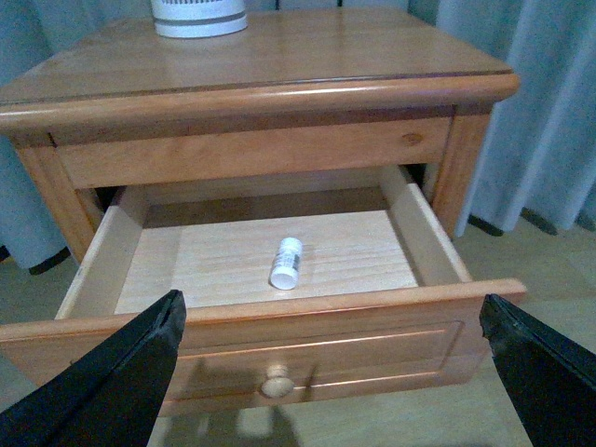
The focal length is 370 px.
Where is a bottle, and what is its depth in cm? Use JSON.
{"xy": [287, 262], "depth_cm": 40.2}
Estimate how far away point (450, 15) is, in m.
0.630
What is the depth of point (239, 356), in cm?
27.3
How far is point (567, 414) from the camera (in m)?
0.074
